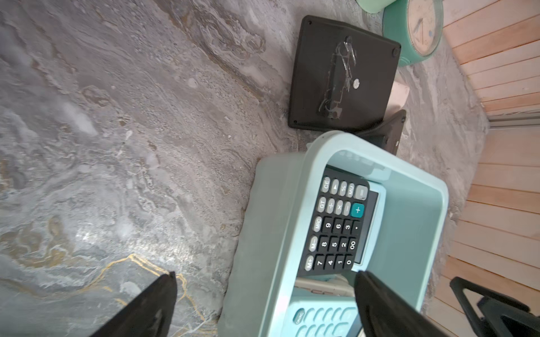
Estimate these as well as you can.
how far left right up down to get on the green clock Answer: Right by 246 millimeters / up by 161 millimeters
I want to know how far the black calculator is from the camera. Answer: About 227 millimeters
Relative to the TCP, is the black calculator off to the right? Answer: Yes
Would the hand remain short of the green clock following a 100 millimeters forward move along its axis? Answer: Yes
